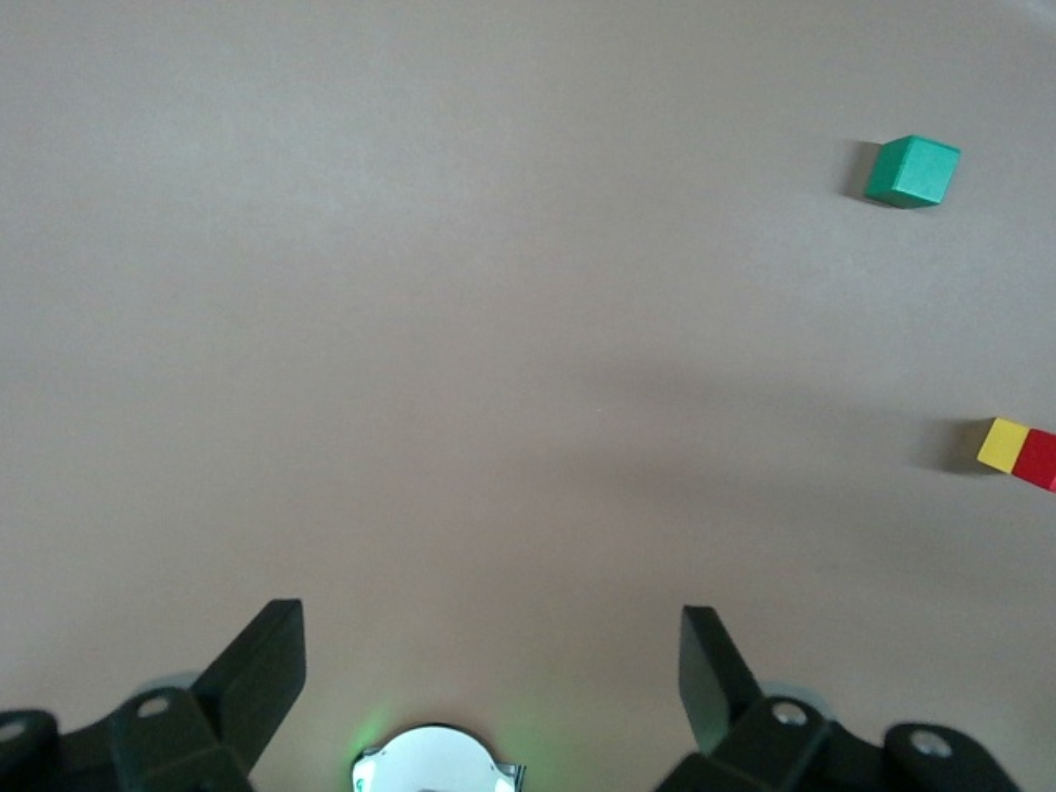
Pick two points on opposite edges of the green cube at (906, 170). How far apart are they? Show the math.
Physical size ≈ 6.4 cm
Opposite edges: (877, 160), (947, 185)
Size in pixels = √((947 - 877)² + (185 - 160)²) = 74 px
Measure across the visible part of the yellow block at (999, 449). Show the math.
Physical size ≈ 5.0 cm
Opposite edges: (992, 467), (1012, 422)
Size in pixels = √((1012 - 992)² + (467 - 422)²) = 49 px
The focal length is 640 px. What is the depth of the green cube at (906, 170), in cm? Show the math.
Depth = focal length · physical size / size in pixels = 640 · 6.4 / 74 = 55.4 cm
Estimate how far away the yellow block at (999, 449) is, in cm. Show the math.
Depth = focal length · physical size / size in pixels = 640 · 5.0 / 49 = 65.3 cm
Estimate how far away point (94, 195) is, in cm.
59.7
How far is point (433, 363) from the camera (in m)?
0.641
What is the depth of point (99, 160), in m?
0.590
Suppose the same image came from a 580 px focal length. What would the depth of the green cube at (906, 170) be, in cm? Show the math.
Depth = focal length · physical size / size in pixels = 580 · 6.4 / 74 = 50.2 cm
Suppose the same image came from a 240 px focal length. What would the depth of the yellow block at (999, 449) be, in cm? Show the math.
Depth = focal length · physical size / size in pixels = 240 · 5.0 / 49 = 24.5 cm
